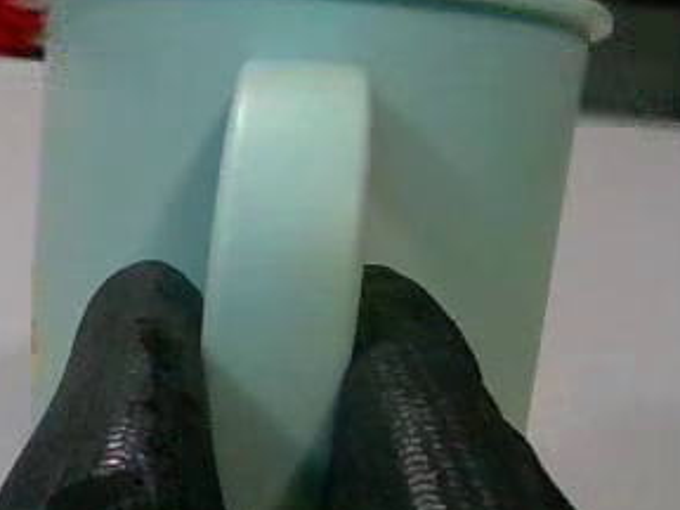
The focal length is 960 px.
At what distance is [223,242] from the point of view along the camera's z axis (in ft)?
0.247

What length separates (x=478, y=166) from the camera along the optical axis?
0.117 m

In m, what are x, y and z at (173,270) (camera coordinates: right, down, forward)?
(-0.015, 0.001, 0.087)

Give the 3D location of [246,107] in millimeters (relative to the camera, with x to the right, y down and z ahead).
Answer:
(-8, -12, 80)

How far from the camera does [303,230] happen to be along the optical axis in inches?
2.97

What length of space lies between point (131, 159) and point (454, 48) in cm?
3.9

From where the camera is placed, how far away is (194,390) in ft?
0.230

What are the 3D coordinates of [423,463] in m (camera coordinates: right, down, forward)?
(0.005, 0.014, 0.067)

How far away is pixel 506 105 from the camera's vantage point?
0.388 feet

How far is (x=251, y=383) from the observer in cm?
7.6

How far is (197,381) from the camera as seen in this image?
7.2cm

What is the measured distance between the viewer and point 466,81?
0.113 m

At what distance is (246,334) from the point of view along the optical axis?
75 mm
